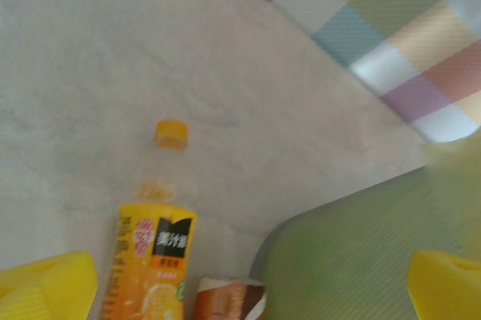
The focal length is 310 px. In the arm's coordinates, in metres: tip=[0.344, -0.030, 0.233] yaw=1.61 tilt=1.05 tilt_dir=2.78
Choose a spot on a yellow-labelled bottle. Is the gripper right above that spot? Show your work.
Yellow-labelled bottle: at (143, 299)
Going straight down, the gripper lands at: (123, 290)
Offset right in the image ≈ 0.013 m
Offset up in the image ≈ -0.006 m
Image right, in the arm's axes = (cos(yaw), sin(yaw)) = (cos(1.61), sin(1.61)) = (-0.039, 0.999)
Image up, in the arm's axes = (-sin(yaw), cos(yaw)) = (-0.999, -0.039)
Move = offset right × image right + offset up × image up = 0.013 × (-0.039, 0.999) + (-0.006) × (-0.999, -0.039) = (0.005, 0.013) m
New position = tip + move = (0.344, -0.030) + (0.005, 0.013) = (0.349, -0.017) m
Distance to move = √(0.005² + 0.013²) = 0.014 m
Lined up (within 0.02 m)? 0.014 < 0.02, so yes
